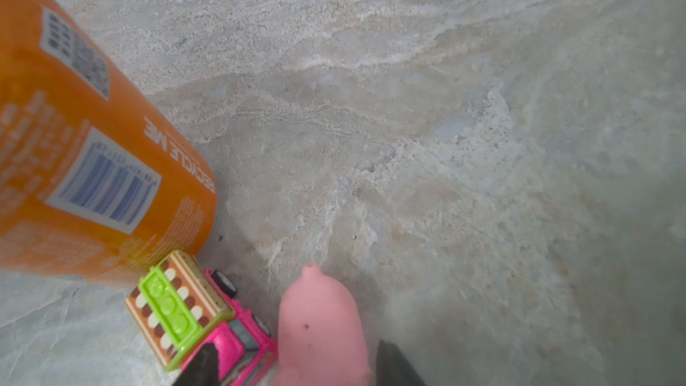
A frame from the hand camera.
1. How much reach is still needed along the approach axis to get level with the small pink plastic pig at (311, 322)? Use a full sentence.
The forward distance from the fingertips along the gripper's pointing direction to the small pink plastic pig at (311, 322) is 0.5 inches.
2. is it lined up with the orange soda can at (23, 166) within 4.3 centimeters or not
No
